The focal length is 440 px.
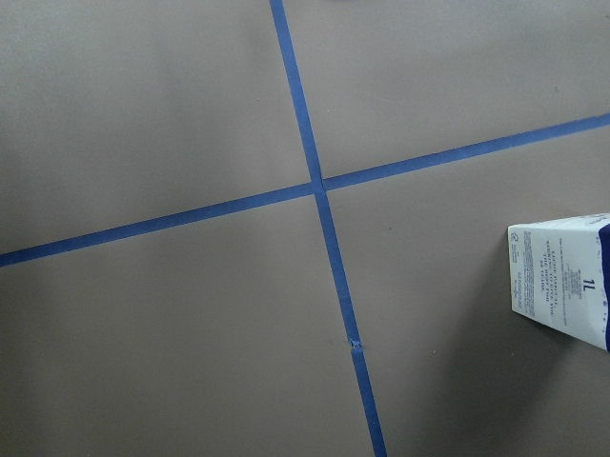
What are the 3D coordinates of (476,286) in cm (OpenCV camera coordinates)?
(13.9, 4.5, 36.2)

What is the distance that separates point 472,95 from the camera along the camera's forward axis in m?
0.355

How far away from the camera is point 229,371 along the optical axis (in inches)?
14.26

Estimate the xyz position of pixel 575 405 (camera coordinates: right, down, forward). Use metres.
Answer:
(0.224, 0.145, 0.366)

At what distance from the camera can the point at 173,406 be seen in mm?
363

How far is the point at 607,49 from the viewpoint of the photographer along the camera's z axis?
0.355m

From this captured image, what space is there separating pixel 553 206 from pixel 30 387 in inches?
17.75

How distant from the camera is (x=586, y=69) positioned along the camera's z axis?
1.165 ft

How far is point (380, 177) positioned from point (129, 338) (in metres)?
0.242

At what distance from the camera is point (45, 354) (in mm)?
360

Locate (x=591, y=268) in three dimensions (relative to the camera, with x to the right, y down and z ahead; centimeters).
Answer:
(16.9, 2.2, 26.1)

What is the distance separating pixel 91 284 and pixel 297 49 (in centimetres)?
25.1

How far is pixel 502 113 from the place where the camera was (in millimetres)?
356

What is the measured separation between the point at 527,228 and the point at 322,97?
18.6cm

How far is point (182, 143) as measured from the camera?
0.355m

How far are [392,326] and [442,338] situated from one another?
43 mm

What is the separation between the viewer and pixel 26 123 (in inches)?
13.90

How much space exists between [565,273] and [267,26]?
28.3cm
